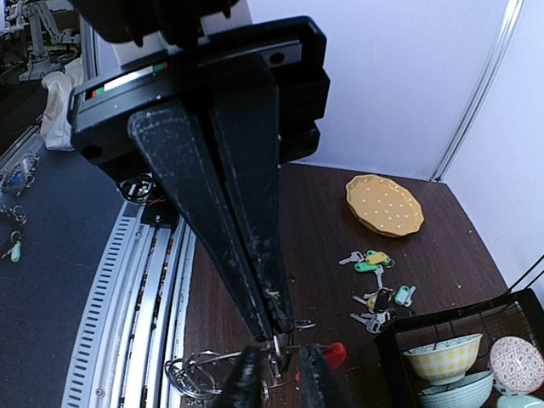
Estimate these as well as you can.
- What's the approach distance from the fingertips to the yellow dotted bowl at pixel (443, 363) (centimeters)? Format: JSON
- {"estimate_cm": 11.6}
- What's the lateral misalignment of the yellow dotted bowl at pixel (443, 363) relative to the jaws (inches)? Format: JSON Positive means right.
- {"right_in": 8.2}
